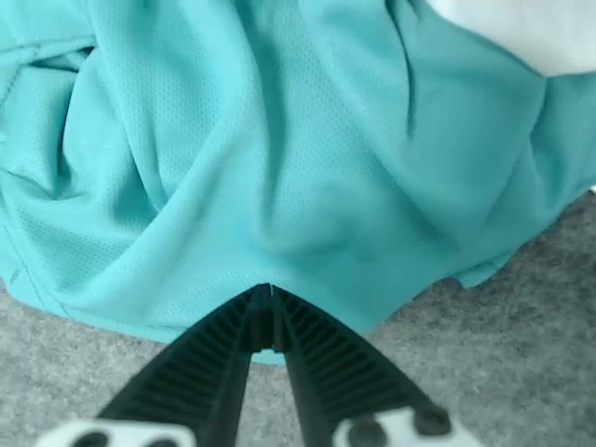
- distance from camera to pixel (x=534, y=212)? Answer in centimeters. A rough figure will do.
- 12 cm
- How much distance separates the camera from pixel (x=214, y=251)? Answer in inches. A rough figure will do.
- 5 in
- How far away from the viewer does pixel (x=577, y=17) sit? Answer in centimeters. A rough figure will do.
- 9 cm
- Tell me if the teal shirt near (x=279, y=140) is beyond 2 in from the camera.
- yep
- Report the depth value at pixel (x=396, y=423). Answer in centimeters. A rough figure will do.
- 7 cm
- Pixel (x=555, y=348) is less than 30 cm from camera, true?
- yep
